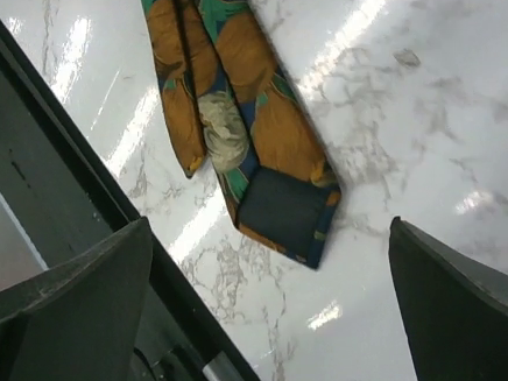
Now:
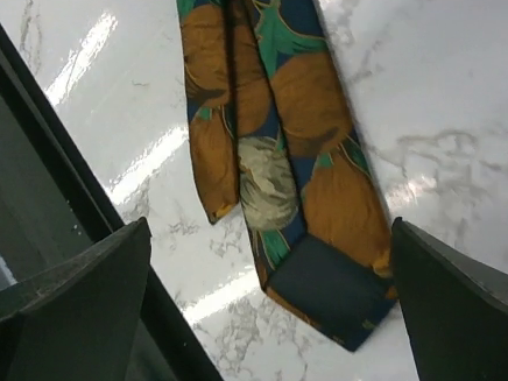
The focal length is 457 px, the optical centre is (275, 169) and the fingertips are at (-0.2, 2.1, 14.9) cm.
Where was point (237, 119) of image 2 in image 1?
[194, 82]
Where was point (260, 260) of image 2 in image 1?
[228, 198]
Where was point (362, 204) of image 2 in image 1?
[294, 127]
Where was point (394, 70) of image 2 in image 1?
[299, 12]
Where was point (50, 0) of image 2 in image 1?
[60, 28]
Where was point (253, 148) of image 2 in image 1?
[210, 103]
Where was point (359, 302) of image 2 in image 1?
[308, 216]
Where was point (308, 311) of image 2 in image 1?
[272, 237]
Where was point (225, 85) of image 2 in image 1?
[181, 57]
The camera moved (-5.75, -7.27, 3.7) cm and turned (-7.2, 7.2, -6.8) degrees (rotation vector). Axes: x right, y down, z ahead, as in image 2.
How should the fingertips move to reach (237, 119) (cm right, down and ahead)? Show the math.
In image 1: (194, 82)
Lens distortion: small
Corrected for the turn = (194, 82) rotated by (7.2, -7.2, 6.8) degrees = (145, 4)
Shift in y = 4 - 119 = -115 px
Pixels from centre = 4 - 169 = -165 px
Depth = (focal length * move down - pixels from centre * move ahead) / shift = (457 * (-7.27) - (-165) * 3.7) / (-115) = (-3322.39 - (-610.5)) / (-115) = -2711.89 / (-115) = 23.6 cm
Right of the camera = (x - centre x) * depth / focal length = (237 - 275) * 23.6 / 457 = -2.0 cm
Down from the camera = (y - centre y) * depth / focal length = (119 - 169) * 23.6 / 457 = -2.6 cm
Offset = (right, down, depth) - fingertips = (-2.0, -2.6, 23.6) - (-0.2, 2.1, 14.9) = (-1.8, -4.7, 8.7) cm
Is that point where the fingertips would close? no
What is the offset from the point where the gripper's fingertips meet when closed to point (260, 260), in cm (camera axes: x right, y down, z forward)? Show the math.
In image 1: (228, 198)
Lens distortion: small
Corrected for the turn = (228, 198) rotated by (7.2, -7.2, 6.8) degrees = (169, 131)
Shift in y = 131 - 260 = -129 px
Pixels from centre = 131 - 169 = -38 px
Depth = (focal length * move down - pixels from centre * move ahead) / shift = (457 * (-7.27) - (-38) * 3.7) / (-129) = (-3322.39 - (-140.6)) / (-129) = -3181.79 / (-129) = 24.7 cm
Right of the camera = (x - centre x) * depth / focal length = (260 - 275) * 24.7 / 457 = -0.8 cm
Down from the camera = (y - centre y) * depth / focal length = (260 - 169) * 24.7 / 457 = 4.9 cm
Offset = (right, down, depth) - fingertips = (-0.8, 4.9, 24.7) - (-0.2, 2.1, 14.9) = (-0.6, 2.8, 9.8) cm
Is that point where the fingertips would close? no
